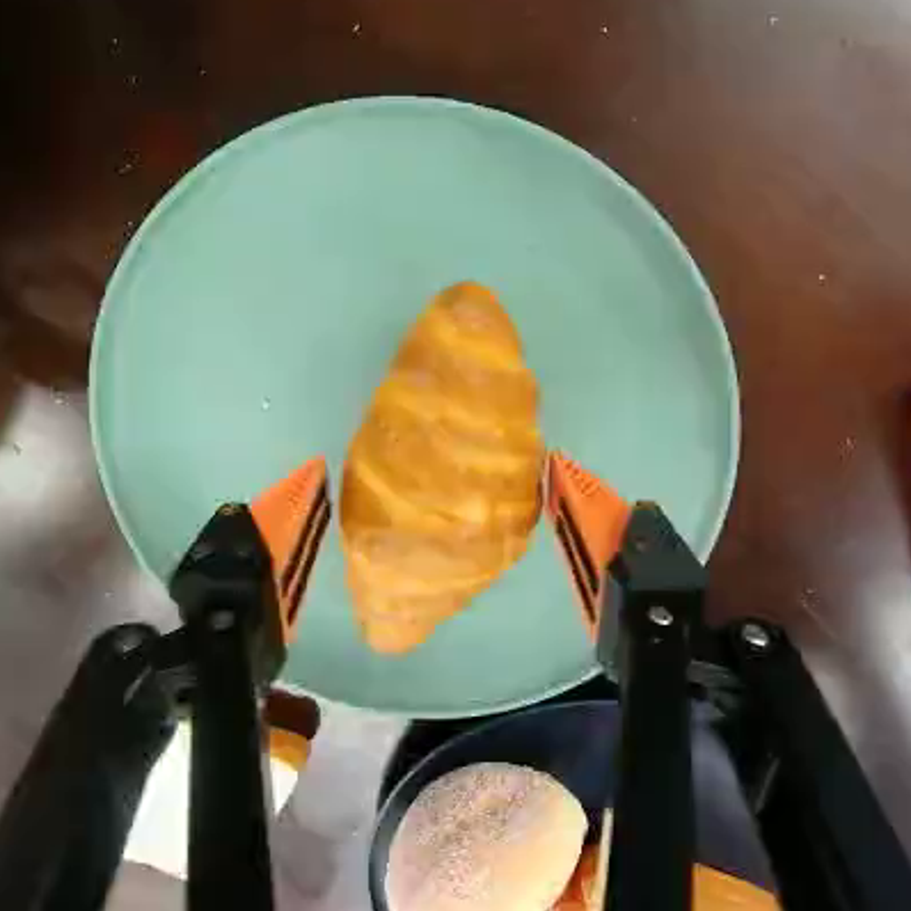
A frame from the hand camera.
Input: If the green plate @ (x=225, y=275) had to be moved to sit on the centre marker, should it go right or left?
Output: right
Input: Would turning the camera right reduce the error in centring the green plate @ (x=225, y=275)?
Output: no
